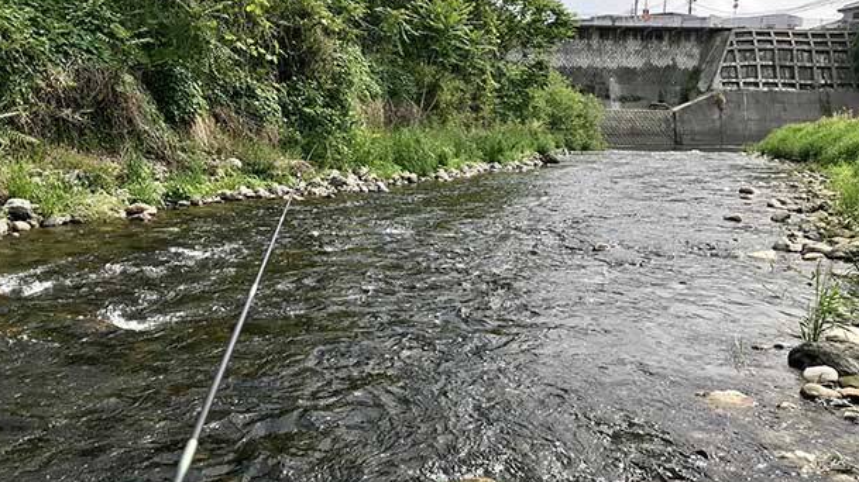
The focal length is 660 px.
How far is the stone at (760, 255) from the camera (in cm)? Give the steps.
Endpoints: (747, 255), (777, 255)
Real size ≈ 25.9 cm
Size in pixels = 777 − 747 = 30 px
Distance = focal length × real size ÷ size in pixels = 660 × 25.9 ÷ 30 = 569.8 cm
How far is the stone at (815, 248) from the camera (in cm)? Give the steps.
Endpoints: (803, 246), (832, 249)
Real size ≈ 26.1 cm
Size in pixels = √((832 − 803)² + (249 − 246)²) = 29 px
Distance = focal length × real size ÷ size in pixels = 660 × 26.1 ÷ 29 = 594.0 cm
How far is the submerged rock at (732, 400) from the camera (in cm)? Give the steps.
Endpoints: (705, 398), (752, 398)
Real size ≈ 20.5 cm
Size in pixels = 752 − 705 = 47 px
Distance = focal length × real size ÷ size in pixels = 660 × 20.5 ÷ 47 = 287.9 cm
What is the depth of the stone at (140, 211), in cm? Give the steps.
Endpoints: (125, 211), (156, 209)
Real size ≈ 35.0 cm
Size in pixels = √((156 − 125)² + (211 − 209)²) = 31 px
Distance = focal length × real size ÷ size in pixels = 660 × 35.0 ÷ 31 = 745.2 cm
